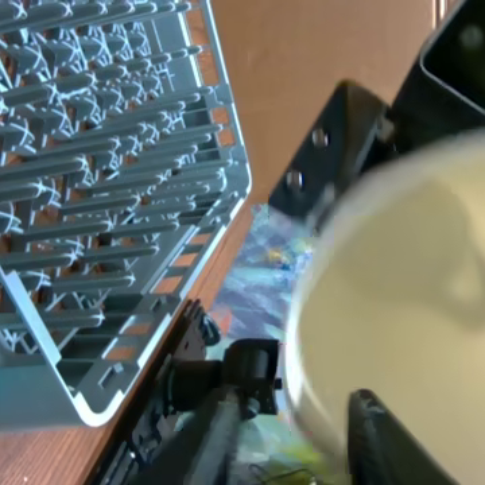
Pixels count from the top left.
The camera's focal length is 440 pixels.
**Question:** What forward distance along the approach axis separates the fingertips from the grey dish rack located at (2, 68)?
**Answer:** ~30.7 cm

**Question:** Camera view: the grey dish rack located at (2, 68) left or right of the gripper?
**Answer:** Left

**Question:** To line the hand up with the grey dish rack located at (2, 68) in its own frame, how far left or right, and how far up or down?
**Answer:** Left 23.5 cm, then up 4.6 cm

